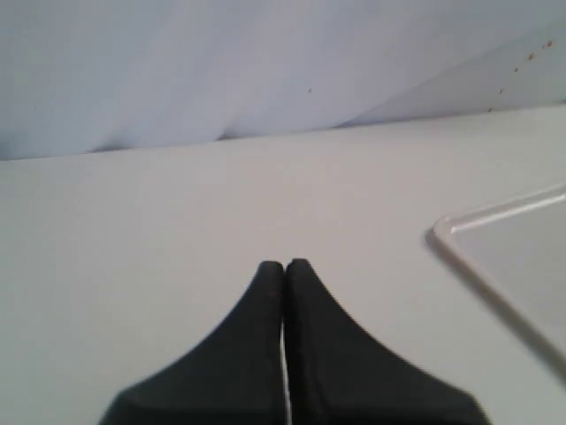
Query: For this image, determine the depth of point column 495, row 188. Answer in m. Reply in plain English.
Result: Measured from the camera, point column 495, row 188 is 0.503 metres away.
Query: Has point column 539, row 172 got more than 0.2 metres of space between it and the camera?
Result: Yes
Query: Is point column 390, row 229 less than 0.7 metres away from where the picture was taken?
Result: Yes
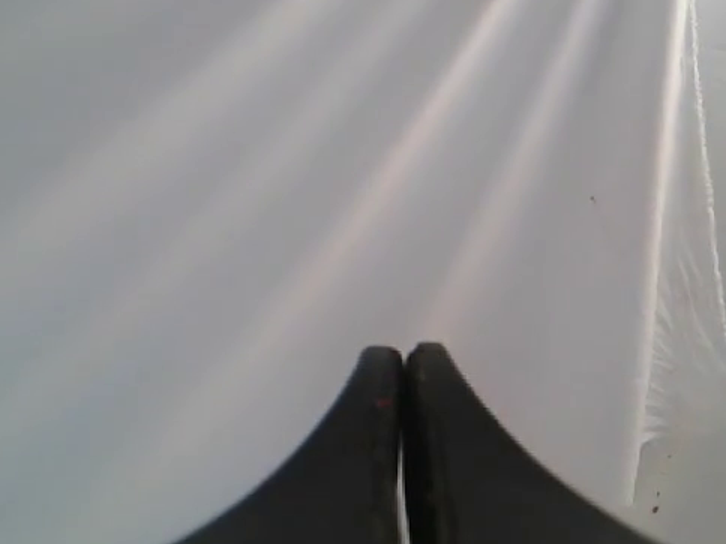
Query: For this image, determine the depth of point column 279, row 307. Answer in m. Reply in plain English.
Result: Measured from the camera, point column 279, row 307 is 0.682 metres away.
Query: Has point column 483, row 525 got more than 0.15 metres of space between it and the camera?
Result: No
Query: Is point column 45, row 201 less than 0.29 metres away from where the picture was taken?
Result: No
